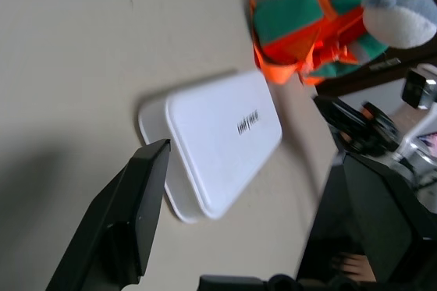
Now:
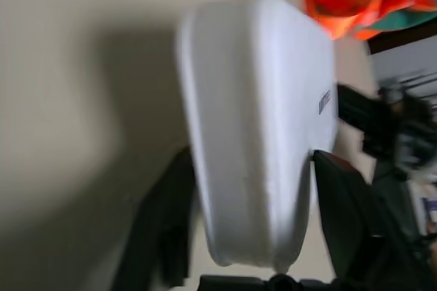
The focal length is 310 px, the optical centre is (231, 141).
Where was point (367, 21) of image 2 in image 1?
[307, 70]
